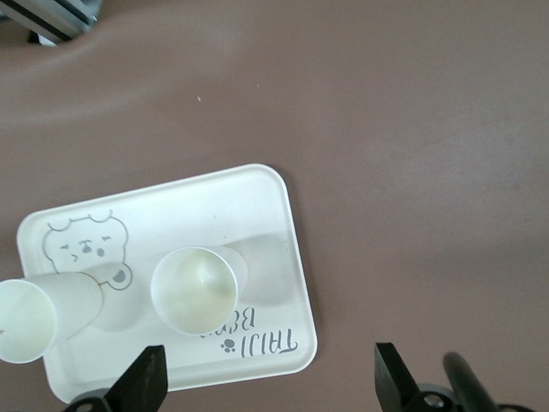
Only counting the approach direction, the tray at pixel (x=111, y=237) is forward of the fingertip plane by 23.4 centimeters.
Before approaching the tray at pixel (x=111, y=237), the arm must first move 19.0 centimeters left and 1.4 centimeters up.
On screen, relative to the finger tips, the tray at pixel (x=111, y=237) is higher.
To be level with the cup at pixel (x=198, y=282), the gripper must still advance 21.8 centimeters.
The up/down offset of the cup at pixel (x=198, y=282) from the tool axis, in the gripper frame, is 3.3 centimeters down.
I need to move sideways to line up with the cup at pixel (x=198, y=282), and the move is 9.0 centimeters left.
